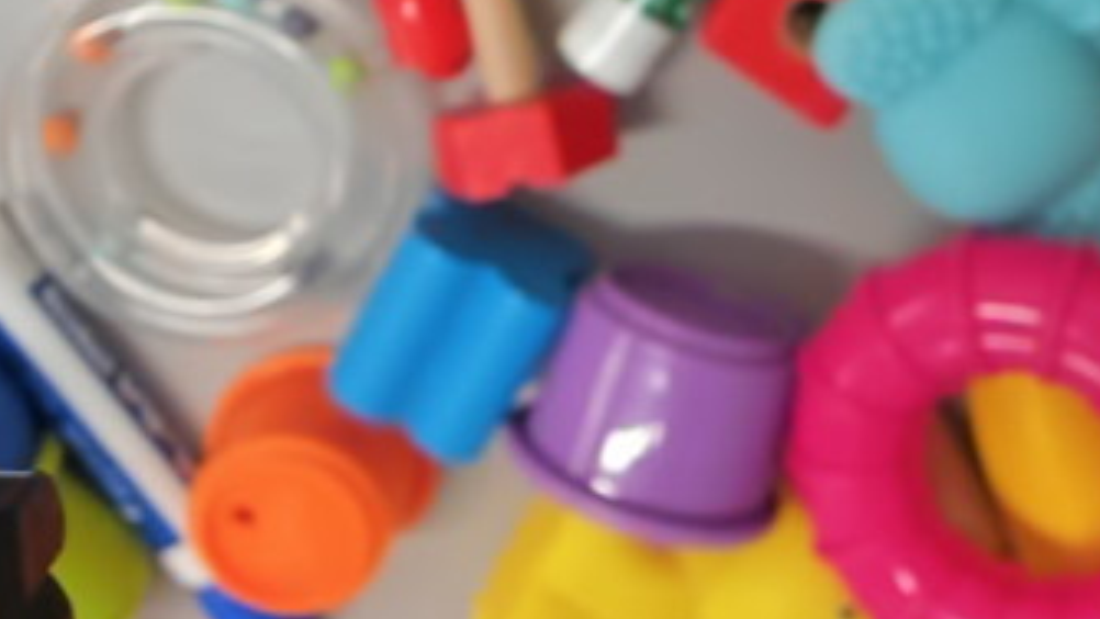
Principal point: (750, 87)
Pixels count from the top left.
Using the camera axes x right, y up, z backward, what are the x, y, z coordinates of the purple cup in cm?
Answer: [-1.8, -6.5, -31.8]
